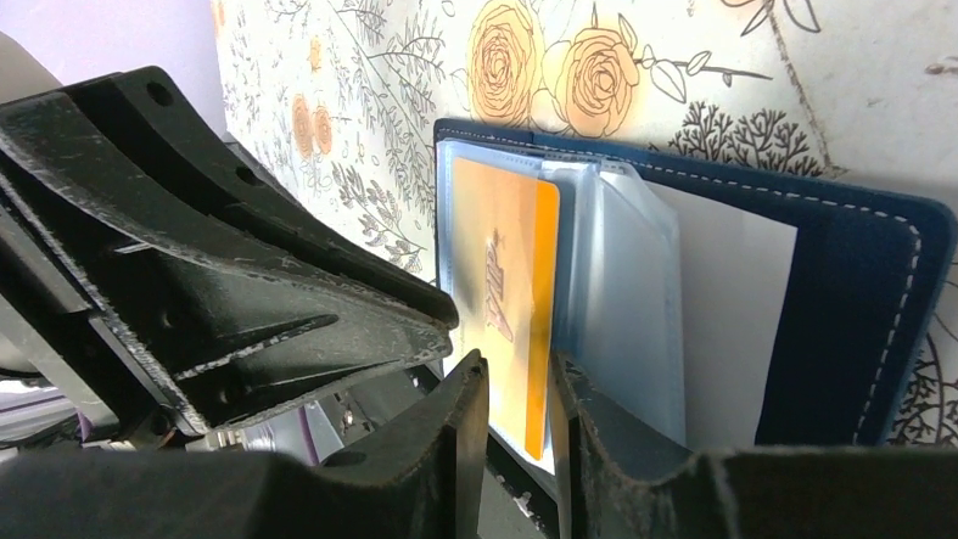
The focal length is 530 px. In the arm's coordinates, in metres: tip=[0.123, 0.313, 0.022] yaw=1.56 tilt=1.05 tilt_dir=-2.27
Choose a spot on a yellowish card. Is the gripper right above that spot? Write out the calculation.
Yellowish card: pixel (503, 202)
Spot straight below the gripper: (532, 357)
Offset right in the picture ≈ -0.012 m
Offset up in the picture ≈ 0.044 m
Picture right, in the arm's axes = (cos(yaw), sin(yaw)) = (cos(1.56), sin(1.56)) = (0.011, 1.000)
Picture up, in the arm's axes = (-sin(yaw), cos(yaw)) = (-1.000, 0.011)
Move = offset right × picture right + offset up × picture up = -0.012 × (0.011, 1.000) + 0.044 × (-1.000, 0.011) = (-0.044, -0.012) m
Target = tip + move = (0.123, 0.313) + (-0.044, -0.012) = (0.079, 0.301) m
Distance to move = √((-0.044)² + (-0.012)²) = 0.046 m
Lined up (within 0.02 m)? 0.046 ≥ 0.02, so no
